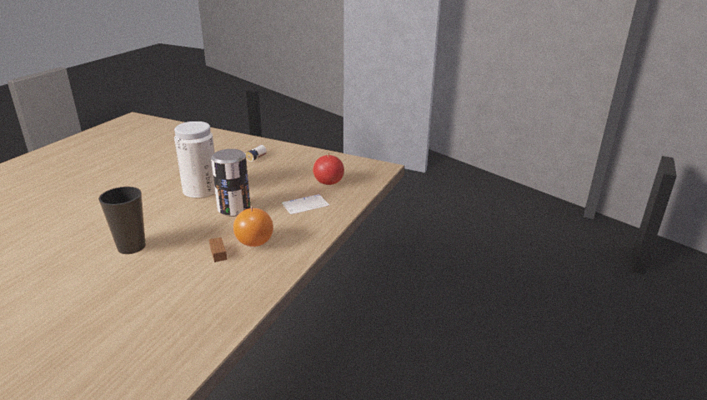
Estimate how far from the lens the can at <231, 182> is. 102.7 cm
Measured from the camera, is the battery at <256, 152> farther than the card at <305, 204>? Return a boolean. True
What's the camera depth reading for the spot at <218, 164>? 101.2 cm
